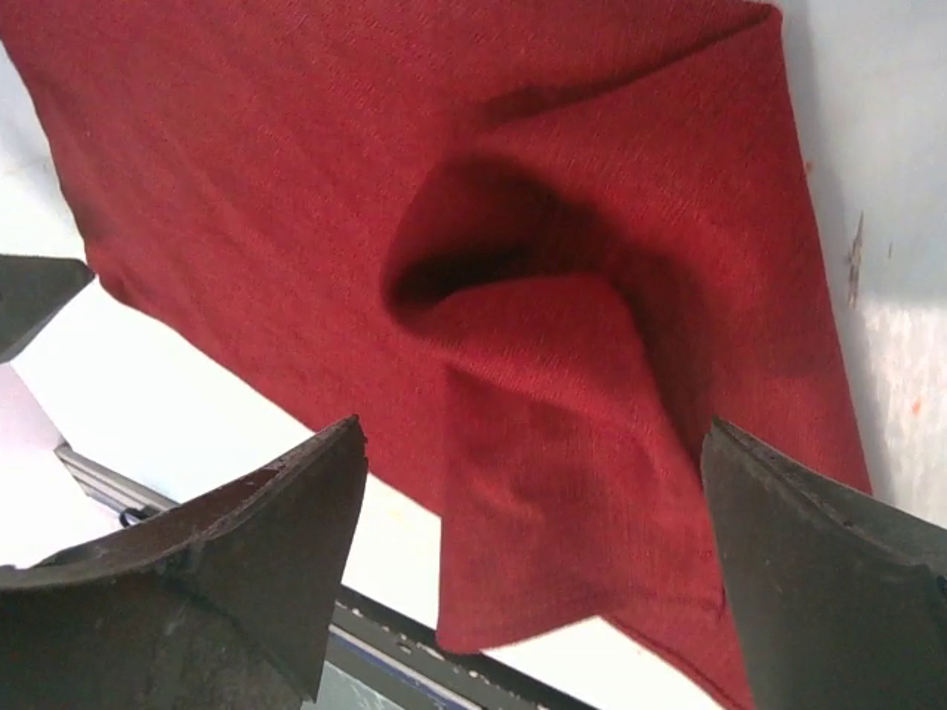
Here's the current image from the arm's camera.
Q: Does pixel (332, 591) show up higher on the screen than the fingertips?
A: no
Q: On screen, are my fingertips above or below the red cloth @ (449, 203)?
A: below
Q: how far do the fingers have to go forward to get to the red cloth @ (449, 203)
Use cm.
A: 6.5
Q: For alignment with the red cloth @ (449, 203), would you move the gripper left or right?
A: left
